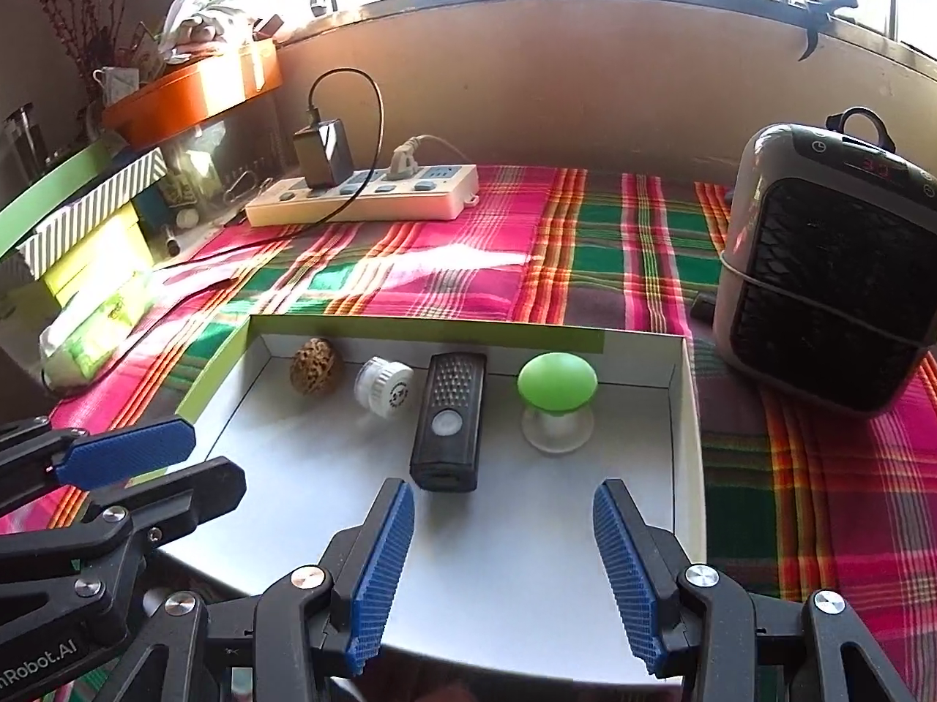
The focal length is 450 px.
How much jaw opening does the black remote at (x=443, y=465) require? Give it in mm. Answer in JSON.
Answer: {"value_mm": 26}
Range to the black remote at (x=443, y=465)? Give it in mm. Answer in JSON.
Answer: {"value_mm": 171}
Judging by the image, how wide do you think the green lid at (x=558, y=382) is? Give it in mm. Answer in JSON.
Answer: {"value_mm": 32}
